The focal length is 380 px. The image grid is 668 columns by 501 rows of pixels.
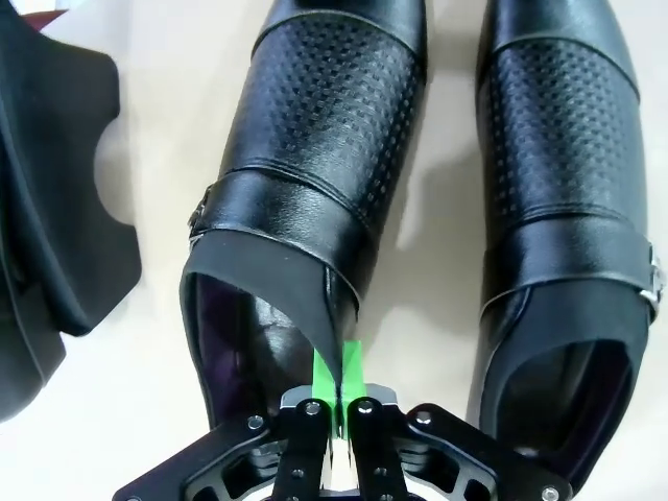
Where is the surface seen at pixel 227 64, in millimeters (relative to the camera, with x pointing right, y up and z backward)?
(-61, 112, -193)

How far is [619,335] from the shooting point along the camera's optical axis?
90 mm

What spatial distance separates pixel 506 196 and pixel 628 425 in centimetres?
22.5

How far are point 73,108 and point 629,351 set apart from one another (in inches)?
11.79

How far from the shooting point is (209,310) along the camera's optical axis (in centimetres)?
14.3

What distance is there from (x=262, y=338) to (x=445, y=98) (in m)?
0.143

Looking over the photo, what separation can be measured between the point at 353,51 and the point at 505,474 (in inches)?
5.99

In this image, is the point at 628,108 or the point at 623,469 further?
the point at 623,469

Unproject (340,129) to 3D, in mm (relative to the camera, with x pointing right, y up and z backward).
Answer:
(3, 44, -125)

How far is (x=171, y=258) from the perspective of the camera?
0.245 m

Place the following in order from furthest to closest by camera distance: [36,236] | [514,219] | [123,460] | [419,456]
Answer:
1. [123,460]
2. [36,236]
3. [514,219]
4. [419,456]

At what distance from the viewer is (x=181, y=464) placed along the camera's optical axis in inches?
3.19

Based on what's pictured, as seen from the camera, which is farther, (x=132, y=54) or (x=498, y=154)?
(x=132, y=54)

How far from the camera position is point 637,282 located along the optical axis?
0.095 meters

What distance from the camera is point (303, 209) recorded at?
118mm

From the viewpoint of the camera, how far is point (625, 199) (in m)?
0.105

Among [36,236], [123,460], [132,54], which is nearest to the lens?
[36,236]

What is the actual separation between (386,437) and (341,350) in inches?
1.50

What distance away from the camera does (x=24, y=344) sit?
0.173 m

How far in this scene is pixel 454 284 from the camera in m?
0.202

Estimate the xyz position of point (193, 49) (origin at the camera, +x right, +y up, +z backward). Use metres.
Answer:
(-0.084, 0.126, -0.194)

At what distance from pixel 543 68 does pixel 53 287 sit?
0.912 ft

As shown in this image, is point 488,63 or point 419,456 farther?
point 488,63
